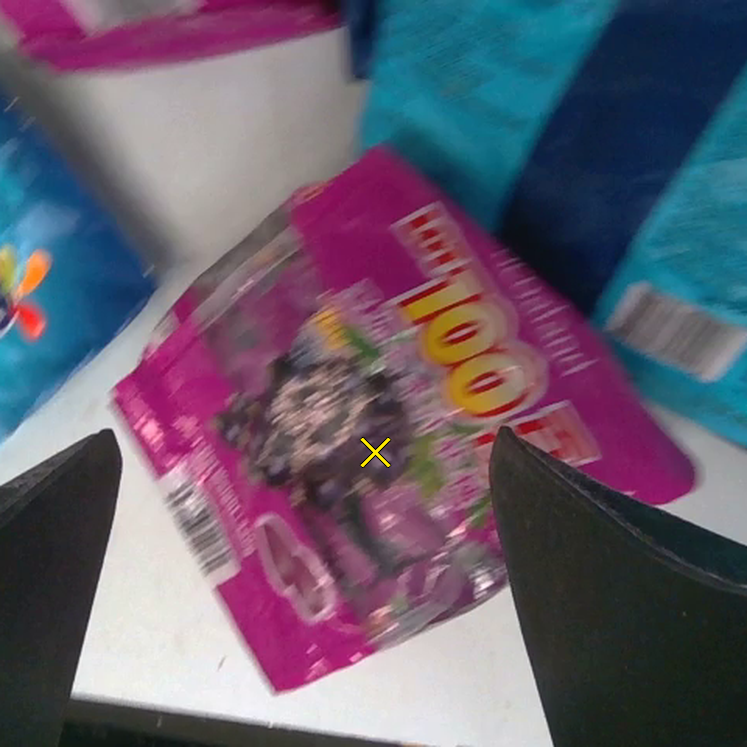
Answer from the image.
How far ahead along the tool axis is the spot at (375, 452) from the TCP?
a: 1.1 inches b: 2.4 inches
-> a
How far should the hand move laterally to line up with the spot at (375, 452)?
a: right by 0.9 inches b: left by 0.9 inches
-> a
